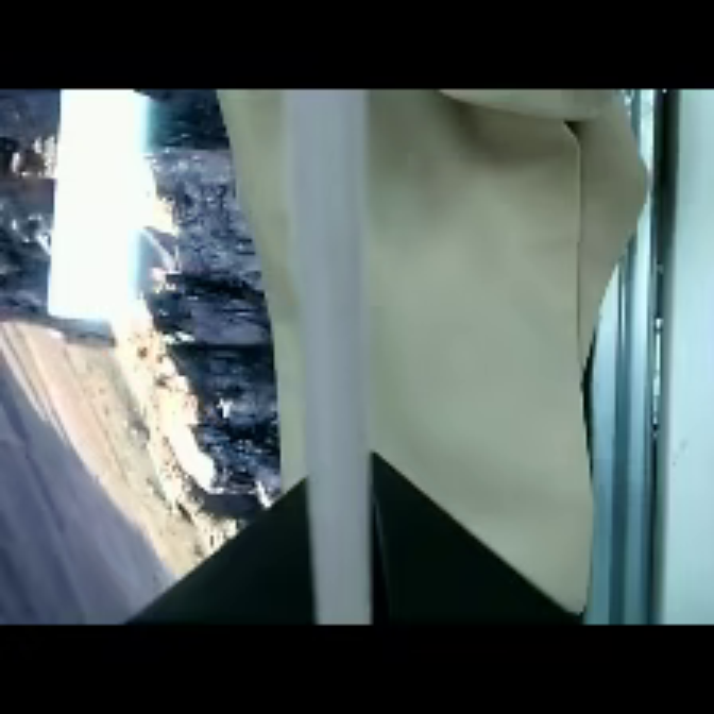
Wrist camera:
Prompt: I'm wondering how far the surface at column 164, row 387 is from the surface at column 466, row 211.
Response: 18.6 cm

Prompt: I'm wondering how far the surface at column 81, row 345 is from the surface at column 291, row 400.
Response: 11.4 cm

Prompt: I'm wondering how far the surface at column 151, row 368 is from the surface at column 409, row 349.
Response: 13.7 cm

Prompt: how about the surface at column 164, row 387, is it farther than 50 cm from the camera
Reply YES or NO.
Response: NO

